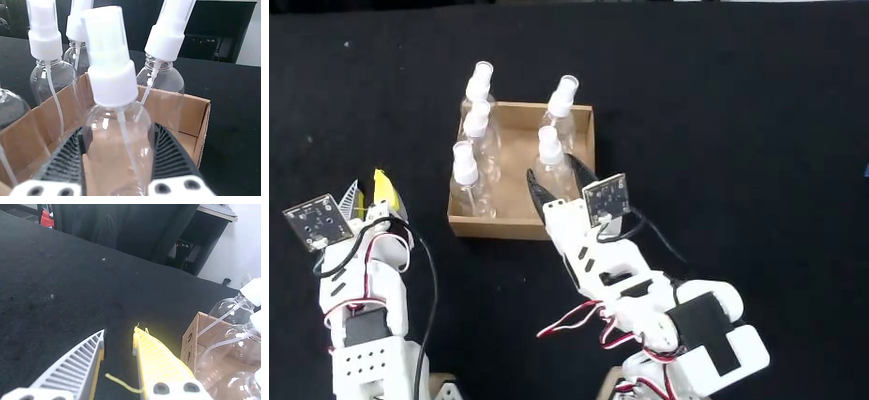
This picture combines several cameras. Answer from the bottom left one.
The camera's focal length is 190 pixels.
Give me the range from the camera to the box at 191,340. Round it. Answer in a sentence. The z-distance from the camera to the box at 191,340 is 23 cm.
From the camera, how far is the point at 189,302? Round it. Answer in a sentence. The photo places the point at 189,302 at a depth of 34 cm.
How far away from the viewer does the point at 238,239 sit? Round it. Answer in a sentence. The point at 238,239 lies at roughly 153 cm from the camera.
how far is the point at 125,340 from the point at 189,302 in real life
Round it. Answer in a sentence. The Euclidean distance from the point at 189,302 to the point at 125,340 measures 16 cm.
Distance from the box at 191,340 to the point at 231,242? Round it. Answer in a sentence. The distance of the point at 231,242 from the box at 191,340 is about 166 cm.
Can you estimate how far the point at 118,212 is from the point at 109,374? Round it. Answer in a sentence. distance from the point at 109,374 to the point at 118,212 is roughly 46 cm
